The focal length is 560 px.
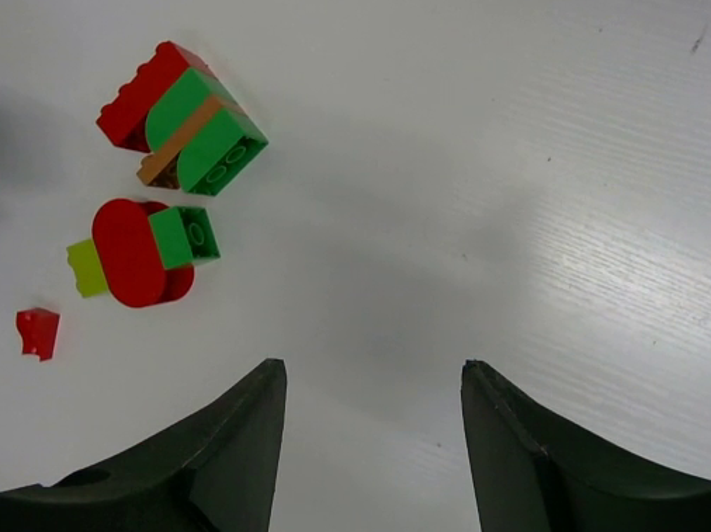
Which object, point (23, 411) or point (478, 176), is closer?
point (478, 176)

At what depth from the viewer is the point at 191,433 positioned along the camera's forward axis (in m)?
0.094

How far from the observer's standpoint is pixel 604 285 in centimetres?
27.9

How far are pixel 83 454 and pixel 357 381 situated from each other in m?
0.199

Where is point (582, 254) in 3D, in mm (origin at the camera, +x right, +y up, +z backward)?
(118, 6, -281)

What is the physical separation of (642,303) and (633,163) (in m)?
0.071

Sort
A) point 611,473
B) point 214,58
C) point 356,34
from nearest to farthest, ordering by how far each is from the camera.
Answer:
1. point 611,473
2. point 356,34
3. point 214,58

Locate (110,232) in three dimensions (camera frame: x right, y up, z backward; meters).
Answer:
(-0.138, 0.019, -0.318)

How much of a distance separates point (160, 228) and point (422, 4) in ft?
0.607

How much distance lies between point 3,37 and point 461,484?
39.5cm

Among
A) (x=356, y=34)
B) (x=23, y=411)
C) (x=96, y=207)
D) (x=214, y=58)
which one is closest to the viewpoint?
(x=356, y=34)

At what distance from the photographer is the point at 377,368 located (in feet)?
1.028

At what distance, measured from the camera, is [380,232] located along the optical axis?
30.9 centimetres

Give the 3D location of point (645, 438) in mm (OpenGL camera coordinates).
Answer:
(152, -91, -277)

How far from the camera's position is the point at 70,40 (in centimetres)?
35.3

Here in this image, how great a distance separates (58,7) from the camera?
0.354 meters

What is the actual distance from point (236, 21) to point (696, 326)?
299 millimetres

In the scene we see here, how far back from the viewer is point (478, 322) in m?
0.297

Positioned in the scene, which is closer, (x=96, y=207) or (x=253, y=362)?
(x=253, y=362)

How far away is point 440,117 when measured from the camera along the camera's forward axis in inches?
11.69

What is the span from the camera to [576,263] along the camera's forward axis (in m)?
0.282

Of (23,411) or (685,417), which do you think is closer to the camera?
(685,417)
